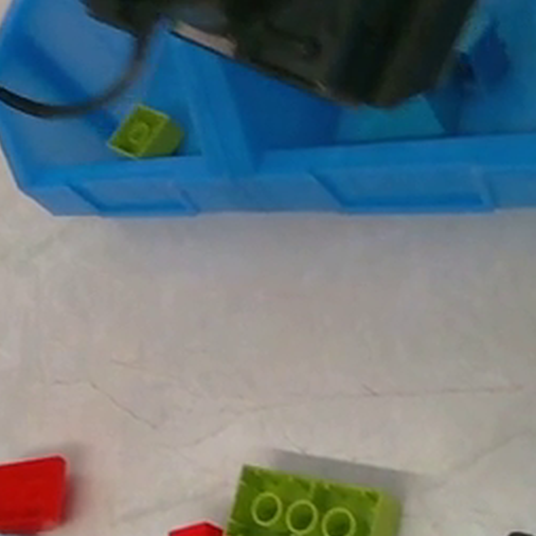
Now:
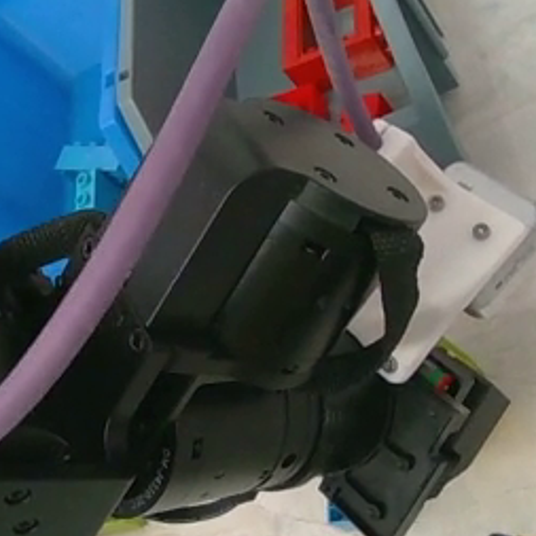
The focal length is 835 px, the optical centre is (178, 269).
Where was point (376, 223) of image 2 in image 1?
moved
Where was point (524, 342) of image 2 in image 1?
out of view
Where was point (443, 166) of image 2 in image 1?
out of view
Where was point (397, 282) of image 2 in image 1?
out of view
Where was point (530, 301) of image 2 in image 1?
out of view
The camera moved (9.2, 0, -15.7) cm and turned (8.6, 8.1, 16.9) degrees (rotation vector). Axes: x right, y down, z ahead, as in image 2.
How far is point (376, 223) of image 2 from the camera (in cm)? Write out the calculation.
Same point in image 1: it moved, so can't triangulate
Estimated depth ≈ 19.8 cm
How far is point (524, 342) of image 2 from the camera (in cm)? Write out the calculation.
Same point in image 1: out of view, so can't triangulate
Estimated depth ≈ 38.3 cm
